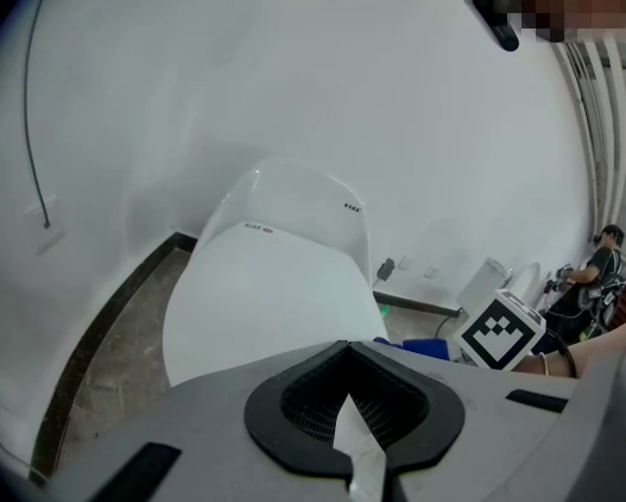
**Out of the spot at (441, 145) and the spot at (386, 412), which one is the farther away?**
the spot at (441, 145)

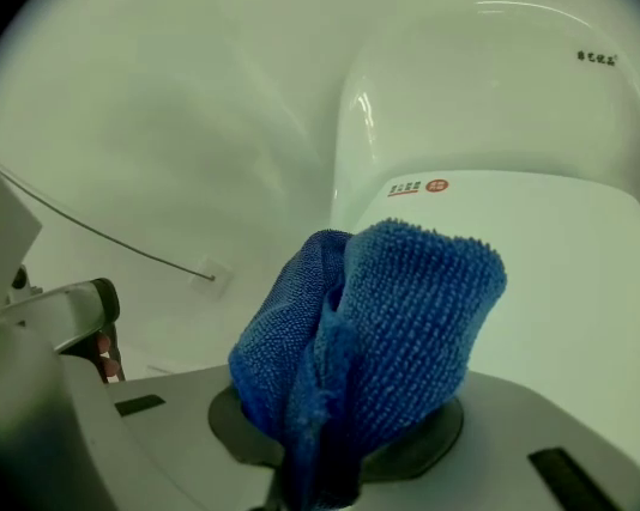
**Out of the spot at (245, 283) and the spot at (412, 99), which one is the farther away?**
the spot at (245, 283)

